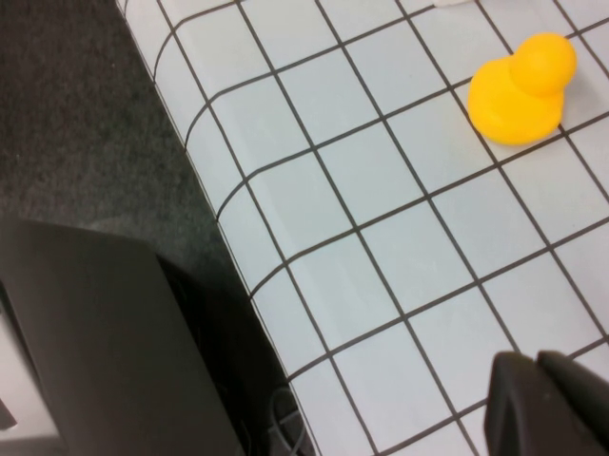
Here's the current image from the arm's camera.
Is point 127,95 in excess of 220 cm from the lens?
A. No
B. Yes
A
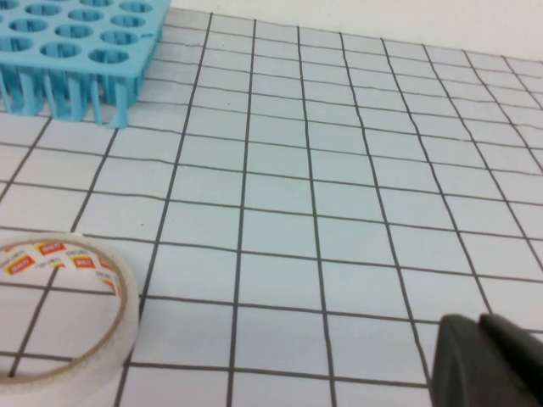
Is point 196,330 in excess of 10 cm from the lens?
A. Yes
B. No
A
